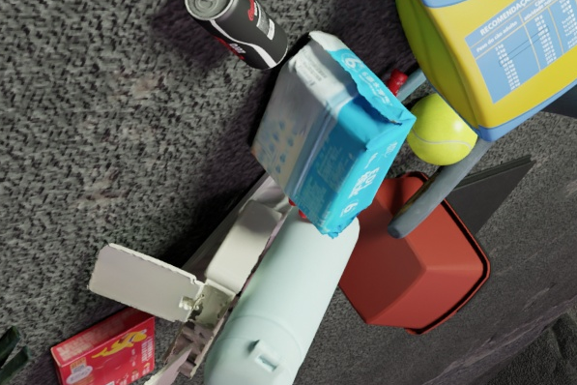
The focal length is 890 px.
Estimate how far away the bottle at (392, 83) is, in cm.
72.1
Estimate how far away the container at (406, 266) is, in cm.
90.5
